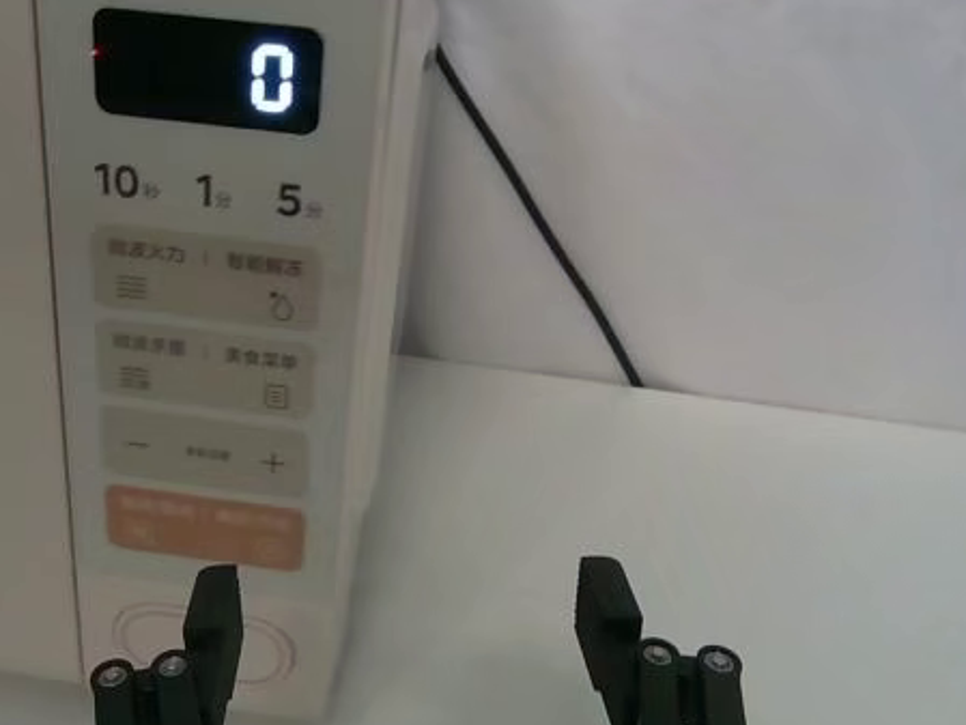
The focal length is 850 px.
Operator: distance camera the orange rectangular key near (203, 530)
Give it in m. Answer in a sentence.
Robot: The orange rectangular key near (203, 530) appears at a camera distance of 0.245 m.
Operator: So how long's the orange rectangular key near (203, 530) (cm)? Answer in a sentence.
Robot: Along its longest axis, the orange rectangular key near (203, 530) measures 5.8 cm.
